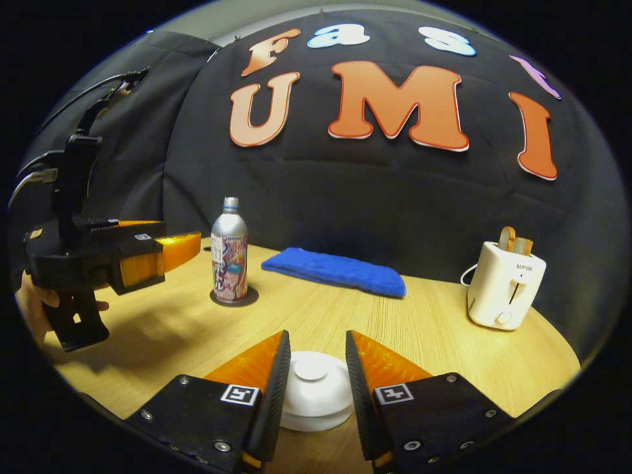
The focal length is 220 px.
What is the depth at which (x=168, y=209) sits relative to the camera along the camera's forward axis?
80.6 centimetres

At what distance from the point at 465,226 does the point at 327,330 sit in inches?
17.31

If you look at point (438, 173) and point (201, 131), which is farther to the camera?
point (201, 131)

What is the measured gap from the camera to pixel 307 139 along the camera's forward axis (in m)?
0.572

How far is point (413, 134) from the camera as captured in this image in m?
0.440

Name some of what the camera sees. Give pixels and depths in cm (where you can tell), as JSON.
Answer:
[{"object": "wooden table", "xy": [432, 329], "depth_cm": 29.9}, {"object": "white toaster", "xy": [504, 283]}, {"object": "folded blue towel", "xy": [333, 272], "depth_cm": 51.7}, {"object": "white teacup lid", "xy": [313, 392]}]

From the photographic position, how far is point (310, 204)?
624 millimetres

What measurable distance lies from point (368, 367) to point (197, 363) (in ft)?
0.726

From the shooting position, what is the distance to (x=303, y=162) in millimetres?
597

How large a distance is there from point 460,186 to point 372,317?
1.340ft

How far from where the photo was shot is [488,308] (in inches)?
10.45

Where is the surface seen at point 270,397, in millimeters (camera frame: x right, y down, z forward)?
(-20, 78, 64)

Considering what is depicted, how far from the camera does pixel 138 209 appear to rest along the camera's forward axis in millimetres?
676

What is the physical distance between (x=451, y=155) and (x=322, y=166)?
0.359 m

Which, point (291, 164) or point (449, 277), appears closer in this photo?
point (449, 277)

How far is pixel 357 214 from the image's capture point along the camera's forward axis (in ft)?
1.879

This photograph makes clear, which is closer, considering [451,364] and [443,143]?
[451,364]

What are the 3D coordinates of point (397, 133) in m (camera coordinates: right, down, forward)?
(0.213, -0.306, 0.460)
